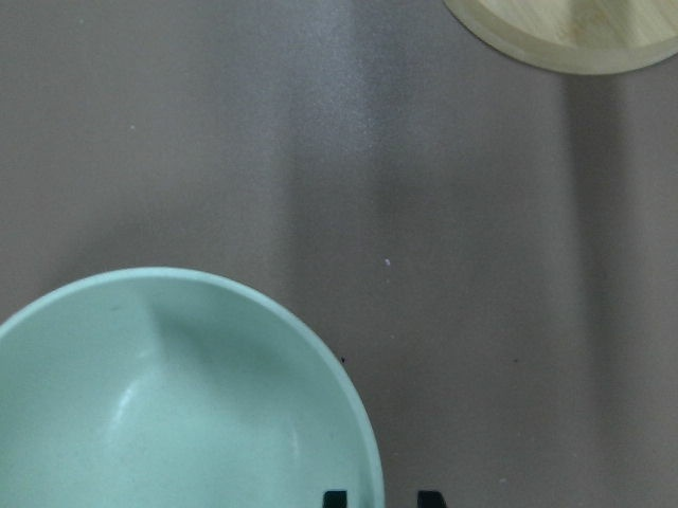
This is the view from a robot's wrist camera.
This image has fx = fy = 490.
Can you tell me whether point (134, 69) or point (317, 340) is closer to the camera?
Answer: point (317, 340)
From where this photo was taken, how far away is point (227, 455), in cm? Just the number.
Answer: 18.9
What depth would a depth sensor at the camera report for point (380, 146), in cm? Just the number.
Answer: 20.8
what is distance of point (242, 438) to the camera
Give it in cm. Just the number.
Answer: 19.0
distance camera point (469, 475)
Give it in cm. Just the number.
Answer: 19.1
